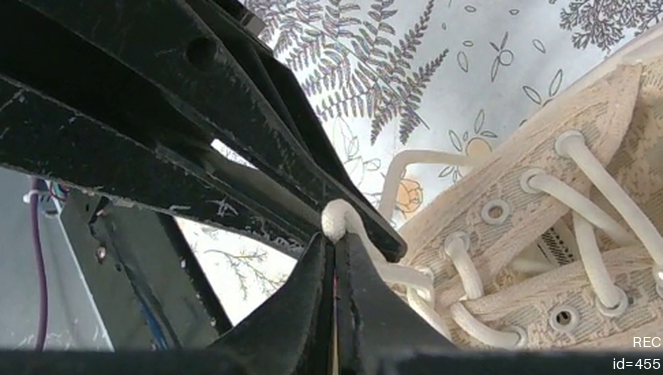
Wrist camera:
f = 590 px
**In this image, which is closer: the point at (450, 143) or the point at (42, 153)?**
the point at (42, 153)

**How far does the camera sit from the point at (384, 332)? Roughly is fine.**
84 millimeters

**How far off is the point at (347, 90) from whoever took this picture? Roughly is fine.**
312 millimeters

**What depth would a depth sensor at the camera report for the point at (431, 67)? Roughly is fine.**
276 millimeters

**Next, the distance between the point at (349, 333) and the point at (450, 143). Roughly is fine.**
197 millimeters

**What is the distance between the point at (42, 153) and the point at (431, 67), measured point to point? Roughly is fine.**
187 millimeters

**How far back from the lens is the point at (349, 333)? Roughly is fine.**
85 millimeters

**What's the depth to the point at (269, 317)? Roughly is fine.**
91 millimeters

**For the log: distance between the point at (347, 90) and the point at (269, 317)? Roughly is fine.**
233 millimeters

